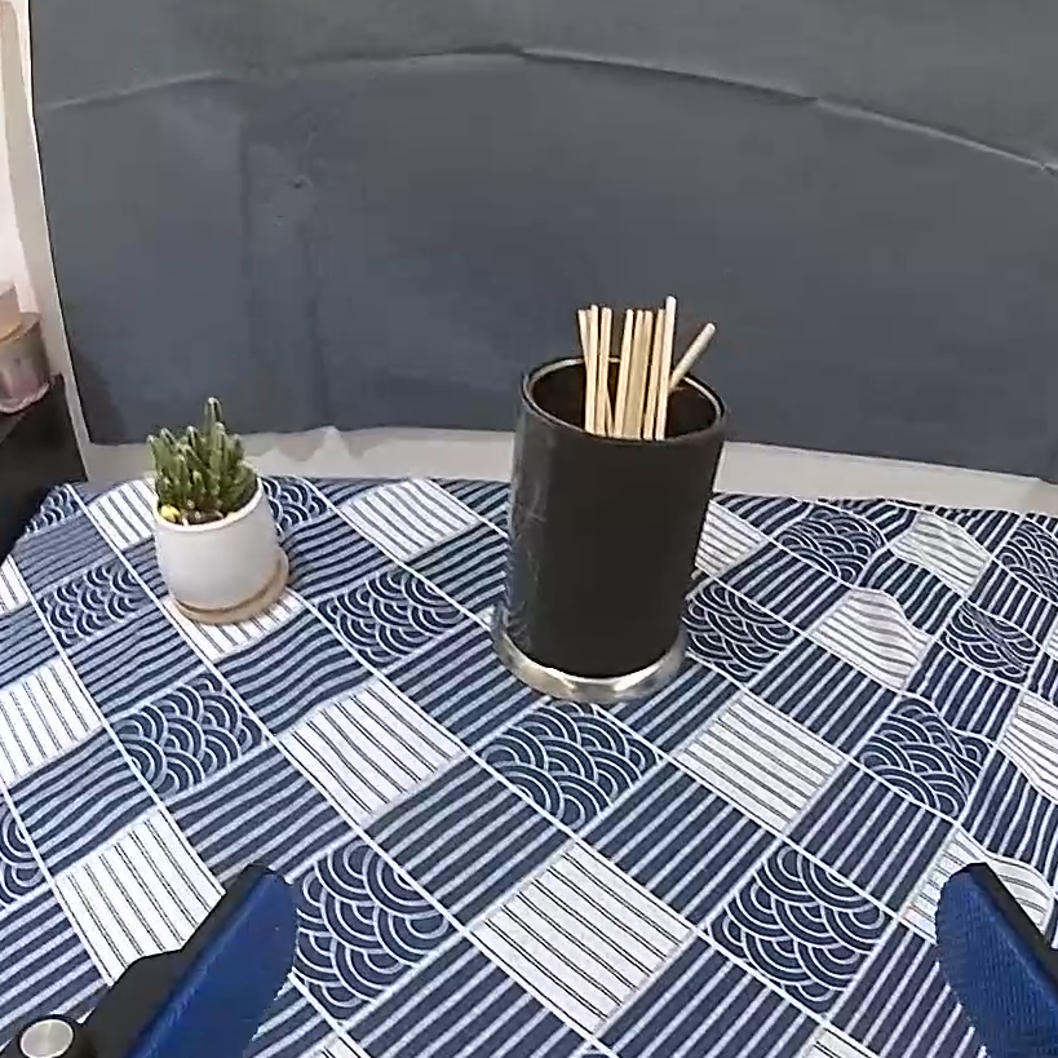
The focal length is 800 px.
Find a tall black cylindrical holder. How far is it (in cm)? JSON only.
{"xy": [603, 516], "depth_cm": 37.2}
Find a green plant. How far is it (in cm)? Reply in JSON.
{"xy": [202, 474], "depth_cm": 40.5}
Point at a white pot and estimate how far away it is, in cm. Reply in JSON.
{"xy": [224, 569], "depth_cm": 42.4}
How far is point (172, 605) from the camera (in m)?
0.456
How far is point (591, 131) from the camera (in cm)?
46.7
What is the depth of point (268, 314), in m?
0.533
